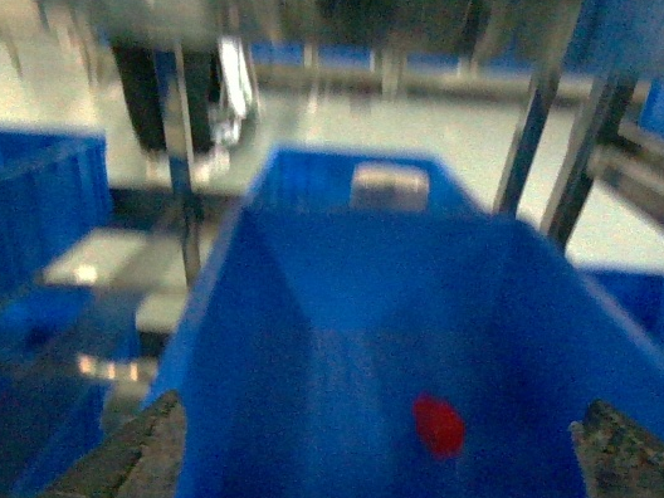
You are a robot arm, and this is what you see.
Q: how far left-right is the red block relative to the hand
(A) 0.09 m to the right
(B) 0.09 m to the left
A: (A) 0.09 m to the right
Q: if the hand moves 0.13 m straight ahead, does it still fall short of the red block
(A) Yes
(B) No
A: (A) Yes
